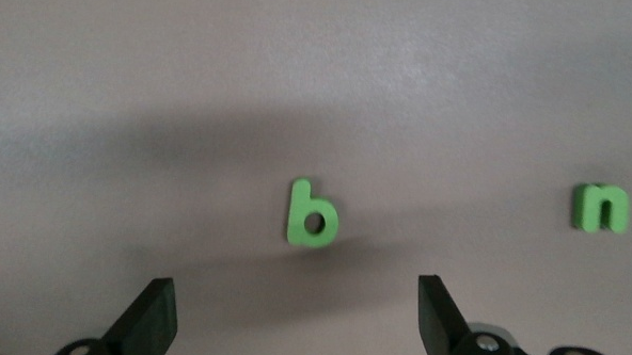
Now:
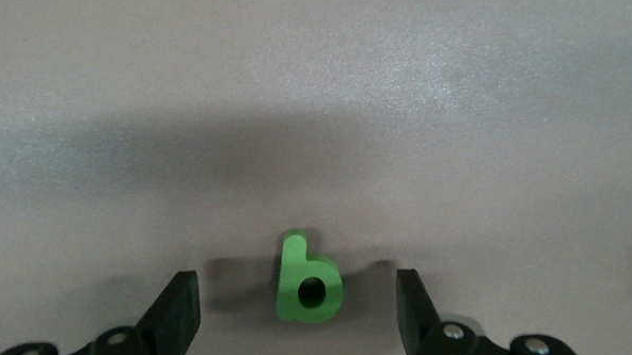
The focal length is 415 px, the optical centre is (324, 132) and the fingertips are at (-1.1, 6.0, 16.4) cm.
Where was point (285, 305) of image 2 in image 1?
[294, 233]
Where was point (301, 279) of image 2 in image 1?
[306, 213]
